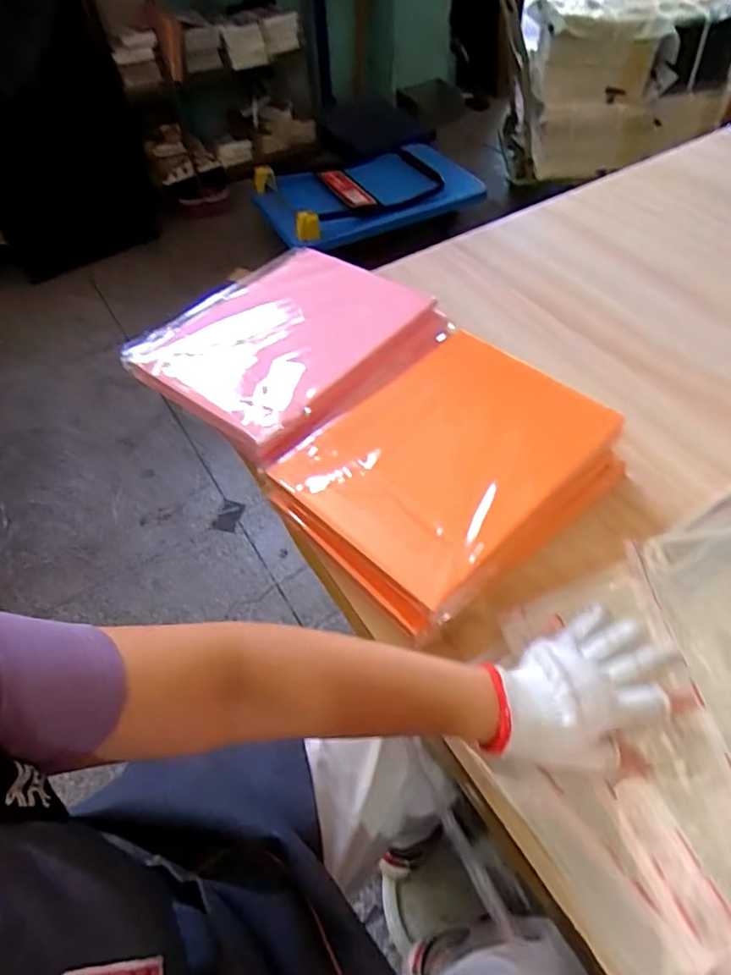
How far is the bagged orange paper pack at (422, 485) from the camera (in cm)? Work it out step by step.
Opposite edges: (352, 578), (581, 393)
True span ≈ 30.4 cm
Span in pixels = √((581 − 352)² + (578 − 393)²) = 294 px
Focal length ≈ 580 px
Distance = focal length × true span / span in pixels = 580 × 30.4 / 294 = 60.0 cm
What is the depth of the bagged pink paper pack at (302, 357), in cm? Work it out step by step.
Opposite edges: (122, 359), (445, 321)
True span ≈ 37.5 cm
Span in pixels = √((445 − 122)² + (359 − 321)²) = 325 px
Distance = focal length × true span / span in pixels = 580 × 37.5 / 325 = 66.9 cm
